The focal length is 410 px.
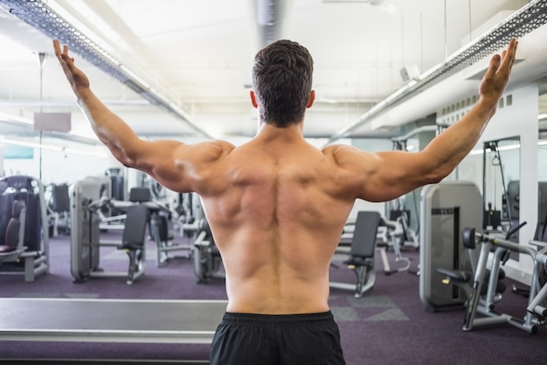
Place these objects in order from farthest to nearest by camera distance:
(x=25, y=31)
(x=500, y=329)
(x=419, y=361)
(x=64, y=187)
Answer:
(x=64, y=187), (x=25, y=31), (x=500, y=329), (x=419, y=361)

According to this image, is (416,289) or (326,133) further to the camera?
(326,133)

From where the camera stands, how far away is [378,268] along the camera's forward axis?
577cm

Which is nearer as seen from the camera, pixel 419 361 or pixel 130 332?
pixel 130 332

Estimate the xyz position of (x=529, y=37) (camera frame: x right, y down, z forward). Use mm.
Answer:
(2206, -1252, 3525)

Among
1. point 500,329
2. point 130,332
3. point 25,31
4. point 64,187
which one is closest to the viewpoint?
point 130,332

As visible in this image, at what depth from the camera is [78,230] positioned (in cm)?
477

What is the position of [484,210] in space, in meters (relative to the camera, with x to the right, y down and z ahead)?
(2.93, 0.39, 5.68)

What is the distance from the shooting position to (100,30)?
4512 mm

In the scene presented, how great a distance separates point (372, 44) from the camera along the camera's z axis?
5527 mm

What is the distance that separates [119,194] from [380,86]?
6.57 m

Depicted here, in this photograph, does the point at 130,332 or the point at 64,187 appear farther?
the point at 64,187

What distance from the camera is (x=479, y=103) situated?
39.4 inches

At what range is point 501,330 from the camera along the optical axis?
3299 mm

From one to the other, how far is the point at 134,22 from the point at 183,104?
15.7 ft

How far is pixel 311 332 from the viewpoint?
102 cm

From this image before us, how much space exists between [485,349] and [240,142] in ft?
30.6

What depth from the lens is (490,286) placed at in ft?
11.5

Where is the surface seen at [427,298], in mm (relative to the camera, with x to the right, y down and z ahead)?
(1411, 1056, 3738)

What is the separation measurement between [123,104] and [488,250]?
5965 millimetres

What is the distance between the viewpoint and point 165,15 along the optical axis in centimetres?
450

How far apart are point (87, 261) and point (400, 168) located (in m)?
4.87

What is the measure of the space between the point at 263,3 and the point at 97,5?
201 centimetres
